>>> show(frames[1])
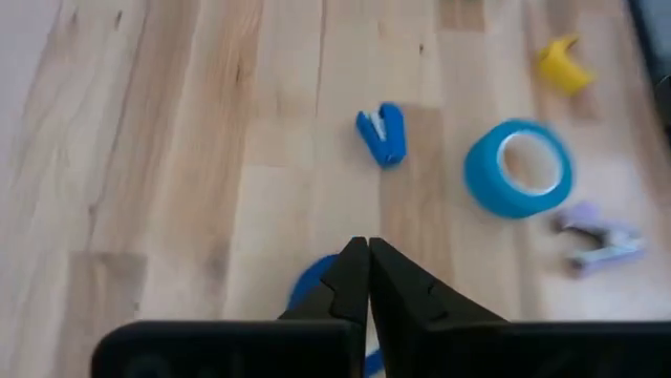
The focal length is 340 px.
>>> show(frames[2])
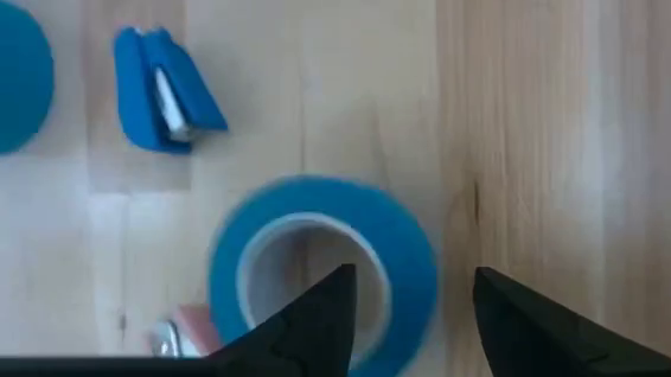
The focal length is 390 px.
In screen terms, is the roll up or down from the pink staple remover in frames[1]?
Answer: up
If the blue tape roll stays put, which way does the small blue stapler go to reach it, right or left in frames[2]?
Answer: right
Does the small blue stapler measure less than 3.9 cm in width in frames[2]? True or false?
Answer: true
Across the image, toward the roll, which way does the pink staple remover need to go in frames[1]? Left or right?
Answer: left
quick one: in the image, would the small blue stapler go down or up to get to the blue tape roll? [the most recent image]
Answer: down
